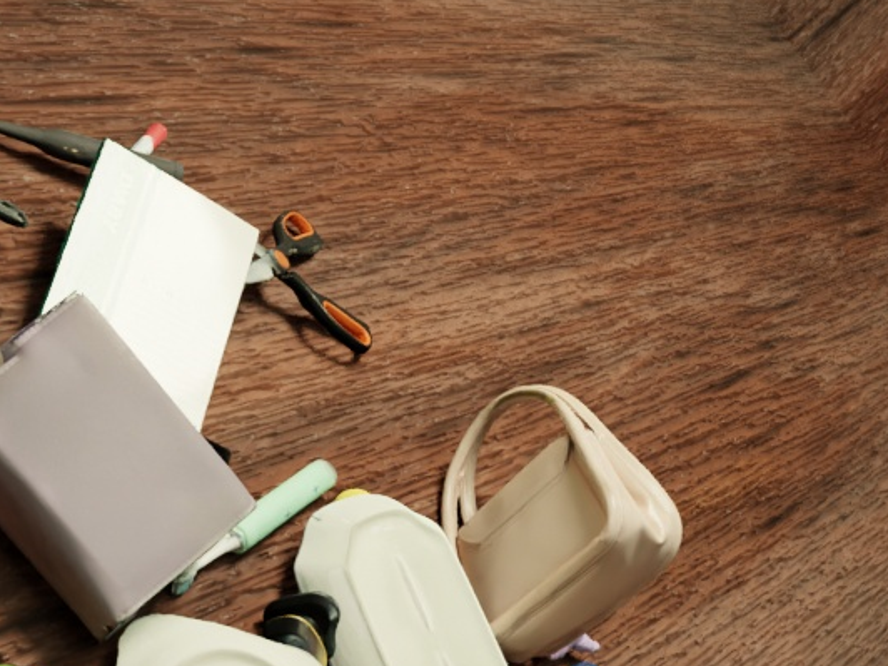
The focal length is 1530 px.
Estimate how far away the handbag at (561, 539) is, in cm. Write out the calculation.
Edge pixels: (479, 413), (622, 606)
Physical size across the view ≈ 20.4 cm
Size in the image = sqrt((622 - 479)^2 + (606 - 413)^2) = 240 px
Distance = focal length * physical size / size in the image = 1530 * 20.4 / 240 = 130.0 cm
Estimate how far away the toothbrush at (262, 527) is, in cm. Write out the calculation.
Edge pixels: (169, 587), (333, 466)
Physical size across the view ≈ 15.8 cm
Size in the image = sqrt((333 - 169)^2 + (587 - 466)^2) = 204 px
Distance = focal length * physical size / size in the image = 1530 * 15.8 / 204 = 118.5 cm
